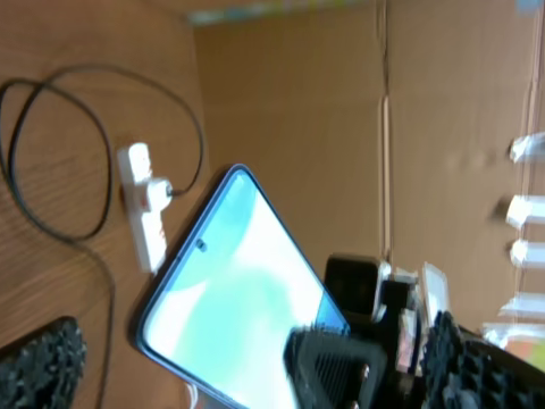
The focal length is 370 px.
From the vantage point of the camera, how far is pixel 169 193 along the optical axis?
595 millimetres

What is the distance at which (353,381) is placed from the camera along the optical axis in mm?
212

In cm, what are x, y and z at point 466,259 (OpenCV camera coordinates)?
(47.5, 13.5, 91.7)

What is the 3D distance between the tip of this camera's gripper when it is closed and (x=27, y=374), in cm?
5.1

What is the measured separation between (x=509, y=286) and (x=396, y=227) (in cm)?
30.9

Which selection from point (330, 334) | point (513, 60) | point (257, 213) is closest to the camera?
point (257, 213)

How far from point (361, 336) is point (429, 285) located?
0.784 metres

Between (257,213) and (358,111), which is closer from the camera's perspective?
(257,213)

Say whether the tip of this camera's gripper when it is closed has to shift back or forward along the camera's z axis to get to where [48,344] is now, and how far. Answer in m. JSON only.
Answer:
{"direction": "back", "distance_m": 0.018}

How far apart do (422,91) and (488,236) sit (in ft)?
1.252

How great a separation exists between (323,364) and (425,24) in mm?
829

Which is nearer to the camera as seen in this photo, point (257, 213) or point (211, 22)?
point (257, 213)

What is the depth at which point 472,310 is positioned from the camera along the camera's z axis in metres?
0.948

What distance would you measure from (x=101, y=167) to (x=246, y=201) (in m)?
0.447

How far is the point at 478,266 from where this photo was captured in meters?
0.916

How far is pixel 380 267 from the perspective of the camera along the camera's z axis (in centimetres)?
26.7

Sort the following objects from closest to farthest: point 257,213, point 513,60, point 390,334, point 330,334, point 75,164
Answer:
point 257,213 < point 330,334 < point 390,334 < point 75,164 < point 513,60

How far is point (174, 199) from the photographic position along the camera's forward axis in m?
0.747

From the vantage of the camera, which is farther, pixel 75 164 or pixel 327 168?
pixel 327 168

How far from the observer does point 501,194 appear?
2.843 feet

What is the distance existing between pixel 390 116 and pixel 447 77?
0.144 m

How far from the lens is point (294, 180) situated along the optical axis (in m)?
0.937

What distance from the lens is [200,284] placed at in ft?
0.418

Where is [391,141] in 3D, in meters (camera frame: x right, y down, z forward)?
(0.279, -0.148, 0.876)

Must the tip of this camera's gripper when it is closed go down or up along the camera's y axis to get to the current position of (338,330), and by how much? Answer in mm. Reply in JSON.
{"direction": "down", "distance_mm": 42}

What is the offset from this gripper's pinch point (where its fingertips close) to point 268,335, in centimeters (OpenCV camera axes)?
(0.2, 2.5, 7.0)

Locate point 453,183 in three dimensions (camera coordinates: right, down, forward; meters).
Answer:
(0.425, -0.049, 0.877)
